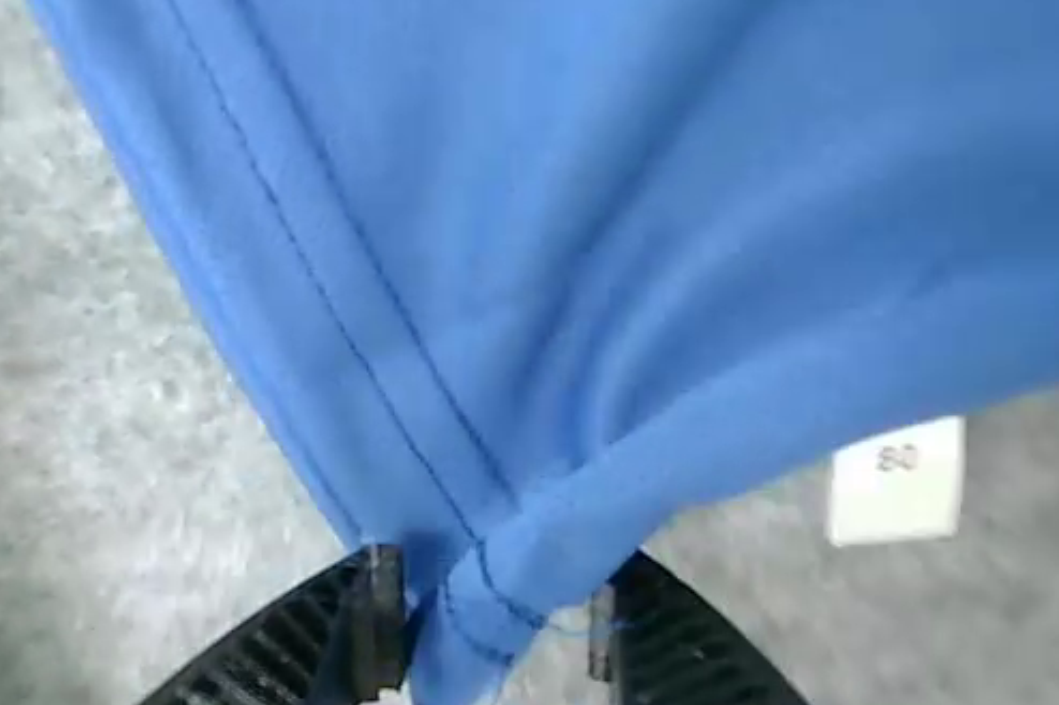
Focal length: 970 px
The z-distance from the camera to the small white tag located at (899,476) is 13.1cm.
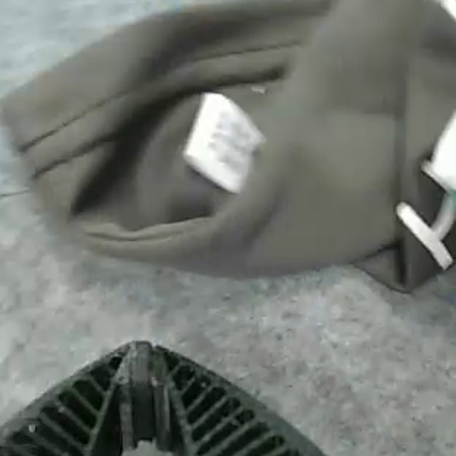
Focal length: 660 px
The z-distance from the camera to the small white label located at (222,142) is 12.5cm.
